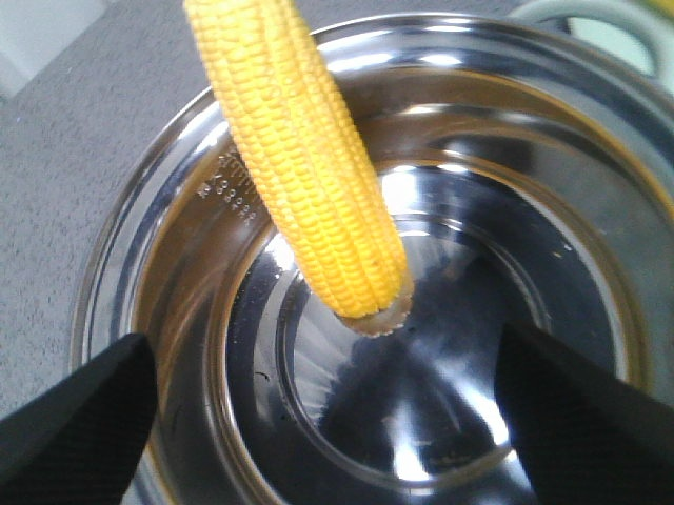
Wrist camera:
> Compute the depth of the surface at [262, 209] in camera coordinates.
about 26 cm
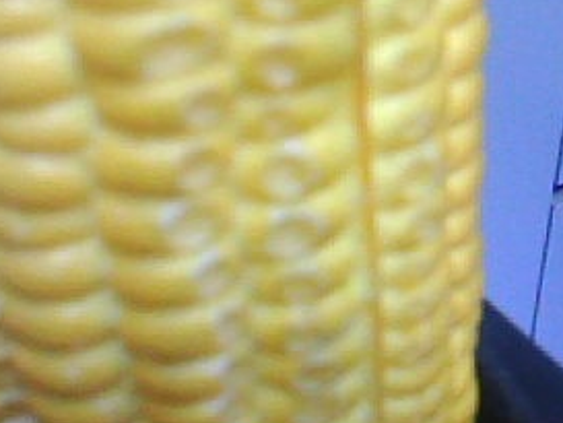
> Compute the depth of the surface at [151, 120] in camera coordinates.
about 7 cm
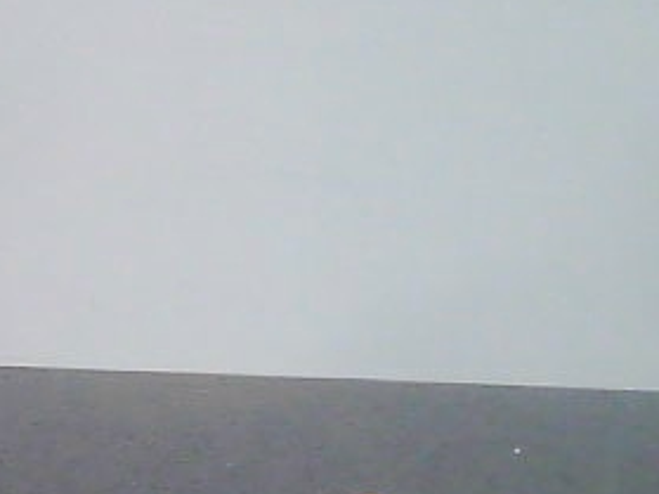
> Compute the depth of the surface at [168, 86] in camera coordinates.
about 68 cm
